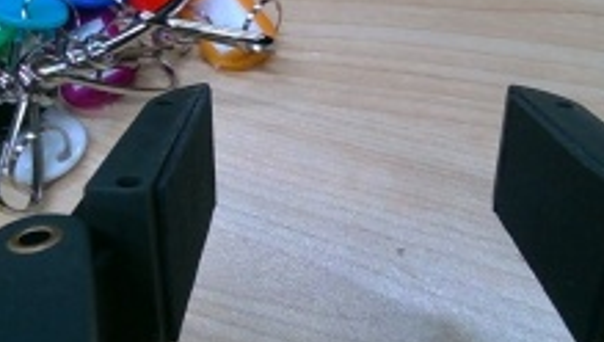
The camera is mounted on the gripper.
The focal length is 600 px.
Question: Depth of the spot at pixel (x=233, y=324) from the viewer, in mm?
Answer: 129 millimetres or so.

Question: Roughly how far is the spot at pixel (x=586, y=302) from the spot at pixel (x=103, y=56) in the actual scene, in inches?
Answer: Close to 4.8 inches.

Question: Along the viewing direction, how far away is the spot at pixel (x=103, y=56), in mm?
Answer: That's 149 millimetres.

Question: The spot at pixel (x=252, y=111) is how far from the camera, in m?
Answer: Maybe 0.162 metres.

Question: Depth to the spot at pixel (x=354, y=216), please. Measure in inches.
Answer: Depth: 5.6 inches.

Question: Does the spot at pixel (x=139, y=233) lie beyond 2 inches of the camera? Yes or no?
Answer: yes

